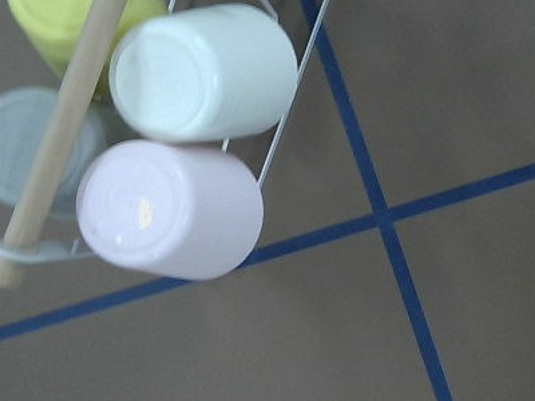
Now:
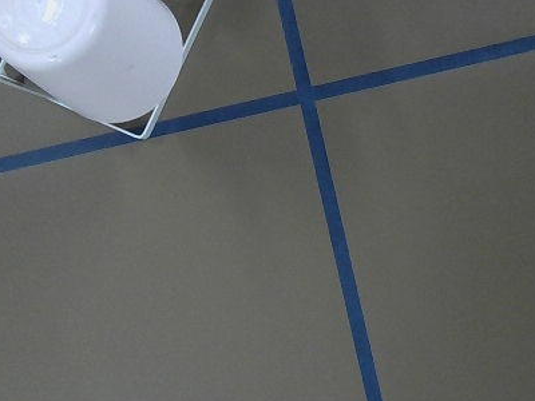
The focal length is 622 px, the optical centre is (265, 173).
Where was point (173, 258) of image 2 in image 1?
[265, 390]
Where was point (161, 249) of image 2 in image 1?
[252, 381]
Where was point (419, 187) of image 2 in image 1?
[509, 303]
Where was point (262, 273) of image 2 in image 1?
[356, 400]
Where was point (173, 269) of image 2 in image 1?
out of view
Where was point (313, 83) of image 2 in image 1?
[389, 204]
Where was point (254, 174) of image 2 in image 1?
[338, 300]
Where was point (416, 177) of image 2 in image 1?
[505, 292]
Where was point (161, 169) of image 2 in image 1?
[245, 301]
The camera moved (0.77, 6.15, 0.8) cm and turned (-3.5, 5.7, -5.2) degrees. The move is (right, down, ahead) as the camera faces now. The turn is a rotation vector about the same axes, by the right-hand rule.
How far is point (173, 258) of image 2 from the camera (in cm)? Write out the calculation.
Same point in image 1: (265, 390)
Lens distortion: small
With the camera's turn undone = (265, 390) rotated by (3.5, -5.7, 5.2) degrees = (186, 346)
Disparity in y = 346 - 258 = 88 px
Pixels from centre = 346 - 173 = 173 px
Depth = (focal length · move down - pixels from centre · move ahead) / disparity = (622 · 6.15 - 173 · 0.8) / 88 = (3825.3 - 138.4) / 88 = 3686.9 / 88 = 41.9 cm
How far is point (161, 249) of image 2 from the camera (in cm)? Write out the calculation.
Same point in image 1: (252, 381)
Lens distortion: small
With the camera's turn undone = (252, 381) rotated by (3.5, -5.7, 5.2) degrees = (174, 336)
Disparity in y = 336 - 249 = 87 px
Pixels from centre = 336 - 173 = 163 px
Depth = (focal length · move down - pixels from centre · move ahead) / disparity = (622 · 6.15 - 163 · 0.8) / 87 = (3825.3 - 130.4) / 87 = 3694.9 / 87 = 42.5 cm
